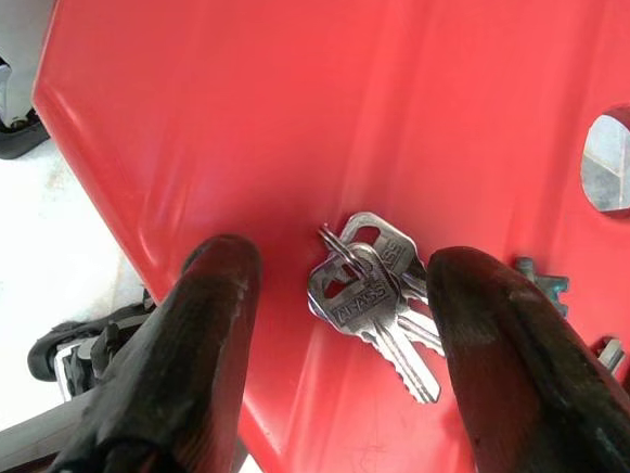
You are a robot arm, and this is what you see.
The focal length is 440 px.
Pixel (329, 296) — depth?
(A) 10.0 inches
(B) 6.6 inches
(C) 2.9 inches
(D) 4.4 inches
D
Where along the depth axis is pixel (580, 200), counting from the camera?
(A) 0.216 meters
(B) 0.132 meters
B
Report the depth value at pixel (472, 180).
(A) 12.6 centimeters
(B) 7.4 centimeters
A
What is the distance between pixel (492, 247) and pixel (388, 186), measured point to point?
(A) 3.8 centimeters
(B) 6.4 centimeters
A
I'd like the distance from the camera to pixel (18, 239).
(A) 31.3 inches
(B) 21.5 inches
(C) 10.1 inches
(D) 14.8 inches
B
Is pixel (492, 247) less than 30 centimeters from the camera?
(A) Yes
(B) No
A
